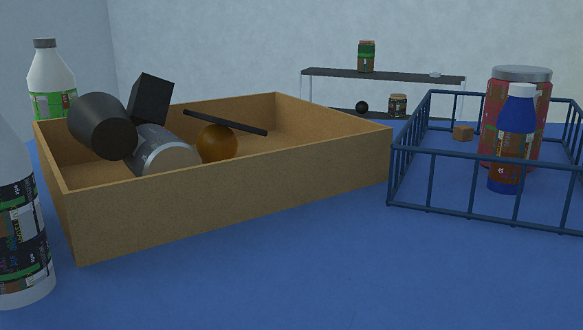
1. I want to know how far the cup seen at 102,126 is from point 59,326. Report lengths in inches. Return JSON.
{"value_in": 9.4}
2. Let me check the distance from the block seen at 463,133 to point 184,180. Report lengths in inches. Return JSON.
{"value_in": 20.7}
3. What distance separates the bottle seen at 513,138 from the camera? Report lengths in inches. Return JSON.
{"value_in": 21.7}
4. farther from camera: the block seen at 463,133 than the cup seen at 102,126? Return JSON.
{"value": true}
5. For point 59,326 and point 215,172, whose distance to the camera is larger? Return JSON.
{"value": "point 215,172"}
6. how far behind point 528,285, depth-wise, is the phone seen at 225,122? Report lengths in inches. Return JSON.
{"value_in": 6.3}
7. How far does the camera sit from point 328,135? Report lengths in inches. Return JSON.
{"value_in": 28.1}
